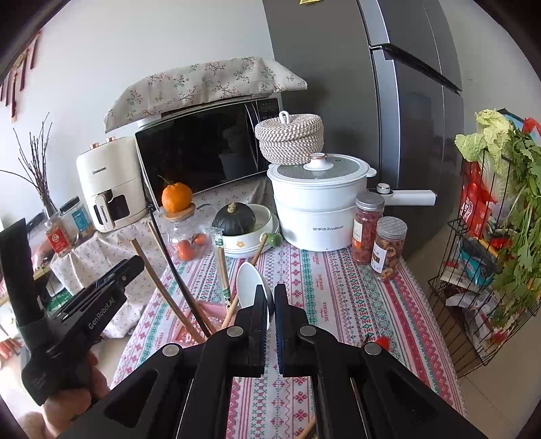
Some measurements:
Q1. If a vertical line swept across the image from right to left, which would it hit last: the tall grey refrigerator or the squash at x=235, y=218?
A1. The squash

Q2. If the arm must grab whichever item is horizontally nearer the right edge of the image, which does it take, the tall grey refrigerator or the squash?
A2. The tall grey refrigerator

